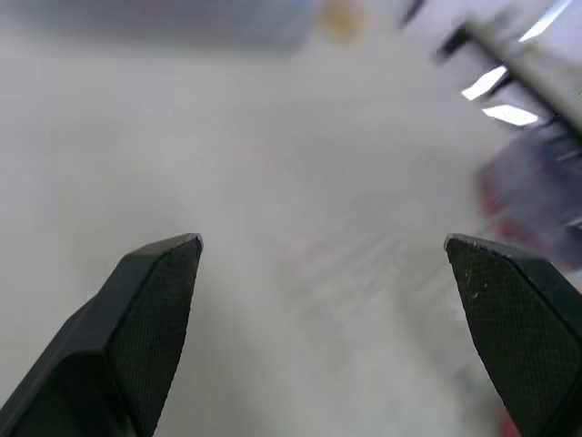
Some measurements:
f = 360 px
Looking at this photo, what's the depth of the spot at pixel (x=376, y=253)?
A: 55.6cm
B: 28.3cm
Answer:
B: 28.3cm
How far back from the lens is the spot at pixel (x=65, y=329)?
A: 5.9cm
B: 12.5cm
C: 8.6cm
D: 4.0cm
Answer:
A: 5.9cm
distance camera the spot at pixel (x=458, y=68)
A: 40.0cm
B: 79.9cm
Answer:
B: 79.9cm
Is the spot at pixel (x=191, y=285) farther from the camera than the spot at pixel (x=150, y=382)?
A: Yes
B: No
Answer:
A: Yes
